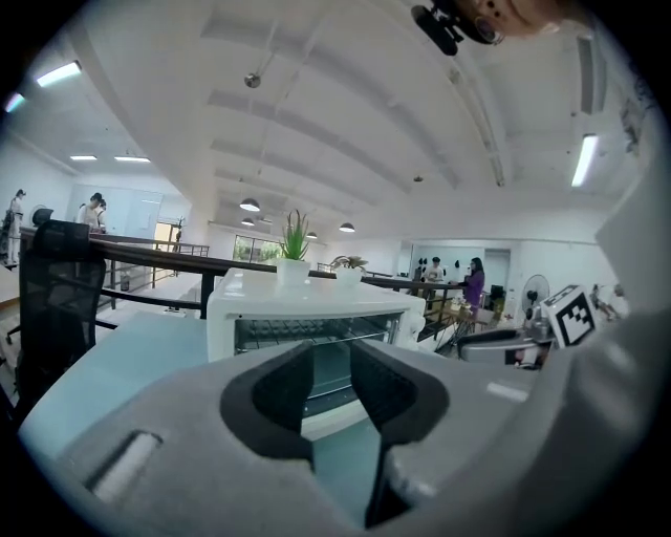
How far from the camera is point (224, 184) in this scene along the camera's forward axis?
13.167 ft

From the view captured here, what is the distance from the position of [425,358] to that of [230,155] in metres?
4.88

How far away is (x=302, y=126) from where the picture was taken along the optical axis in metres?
2.50

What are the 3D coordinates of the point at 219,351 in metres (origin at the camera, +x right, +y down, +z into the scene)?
(-0.126, 0.095, 0.138)

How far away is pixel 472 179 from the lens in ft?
9.54

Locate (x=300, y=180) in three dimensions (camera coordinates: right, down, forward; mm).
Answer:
(-1015, -2487, 4303)

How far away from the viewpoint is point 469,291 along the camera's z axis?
7.731 feet

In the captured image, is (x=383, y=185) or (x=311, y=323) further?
(x=383, y=185)

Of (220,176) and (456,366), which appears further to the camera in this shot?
(220,176)

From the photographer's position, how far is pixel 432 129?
6.705 feet

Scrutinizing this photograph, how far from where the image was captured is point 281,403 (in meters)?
0.07

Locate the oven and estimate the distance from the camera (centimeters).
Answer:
(315, 315), 19.9 centimeters

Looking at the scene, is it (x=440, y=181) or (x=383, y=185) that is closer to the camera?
(x=440, y=181)

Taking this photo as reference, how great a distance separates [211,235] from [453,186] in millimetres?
7775

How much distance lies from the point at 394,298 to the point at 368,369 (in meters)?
0.26

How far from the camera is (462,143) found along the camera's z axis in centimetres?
206.3

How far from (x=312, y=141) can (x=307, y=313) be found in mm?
3886

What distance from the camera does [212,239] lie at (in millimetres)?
4834
